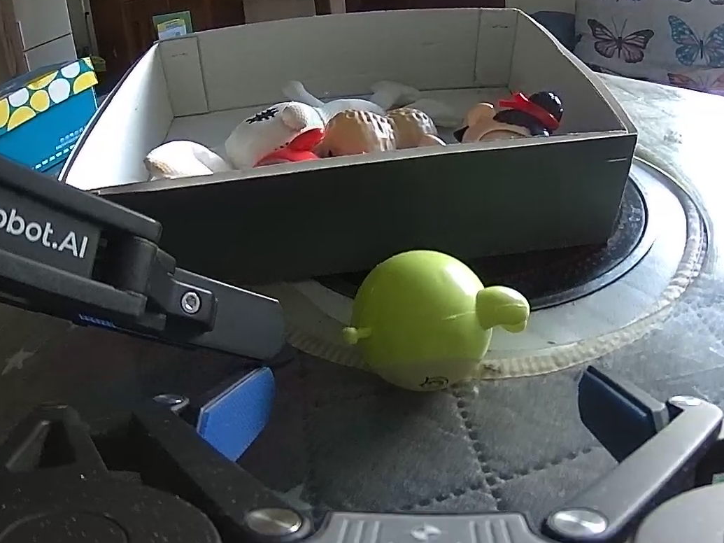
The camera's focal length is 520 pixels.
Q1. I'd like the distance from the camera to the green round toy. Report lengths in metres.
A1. Approximately 0.160 metres

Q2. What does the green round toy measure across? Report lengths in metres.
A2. Approximately 0.046 metres

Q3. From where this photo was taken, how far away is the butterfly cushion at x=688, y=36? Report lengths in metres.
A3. Approximately 1.332 metres

